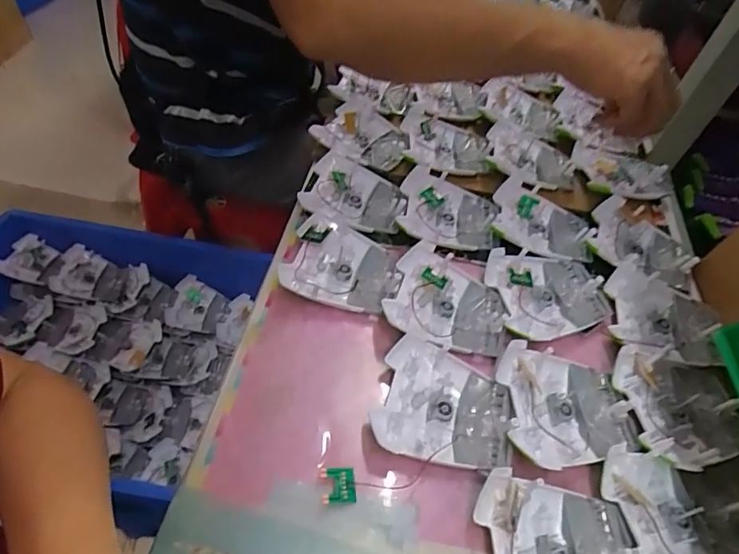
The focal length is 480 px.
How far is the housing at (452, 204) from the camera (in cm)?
49.6
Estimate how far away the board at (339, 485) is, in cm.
33.5
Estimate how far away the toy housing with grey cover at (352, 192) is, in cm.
50.6
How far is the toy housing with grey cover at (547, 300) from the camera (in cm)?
45.1
